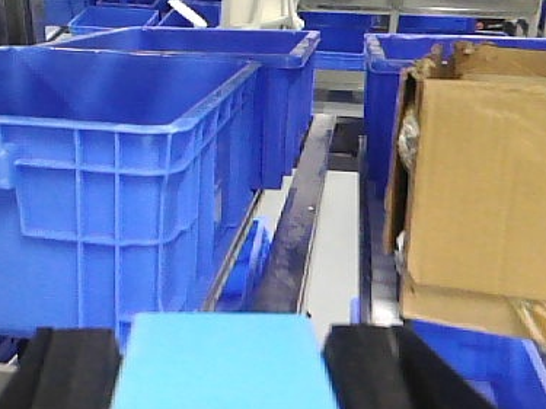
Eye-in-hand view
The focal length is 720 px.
how much behind the light blue block at (226, 403) is pixel (252, 101)
No need to be exact. Use a full sentence.
Seen from the camera, pixel (252, 101) lies further off than the light blue block at (226, 403) by about 682mm.

Which is at a greater distance from the camera, pixel (107, 312) or pixel (364, 386)? Use a full sentence.
From the camera's viewpoint, the farther of pixel (107, 312) and pixel (364, 386) is pixel (107, 312).

i need the depth for pixel (96, 382)
No need to be exact. Use a full sentence.
The photo places pixel (96, 382) at a depth of 99mm.

Out of pixel (305, 338) and pixel (89, 40), which one is the farther away? Use a full sentence.
Of pixel (305, 338) and pixel (89, 40), the more remote from the camera is pixel (89, 40).

